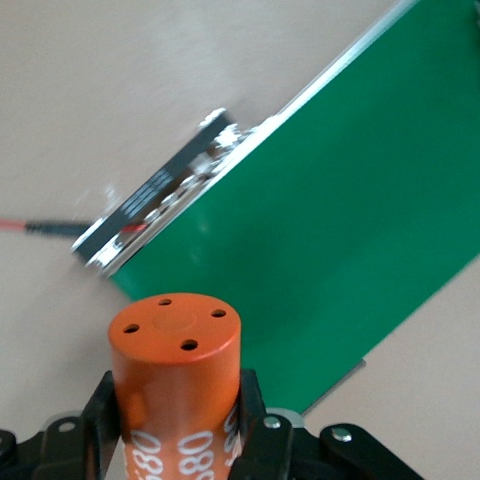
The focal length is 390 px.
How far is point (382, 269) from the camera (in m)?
0.24
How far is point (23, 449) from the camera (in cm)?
11.2
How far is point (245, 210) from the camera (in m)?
0.22
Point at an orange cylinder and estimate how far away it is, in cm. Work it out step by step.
Pixel: (174, 340)
Endpoints: (114, 386), (238, 386)
Size in the image = 238 - 114 = 124 px
Actual size ≈ 4.2 cm
Depth = focal length · actual size / size in the image = 390 · 4.2 / 124 = 13.2 cm
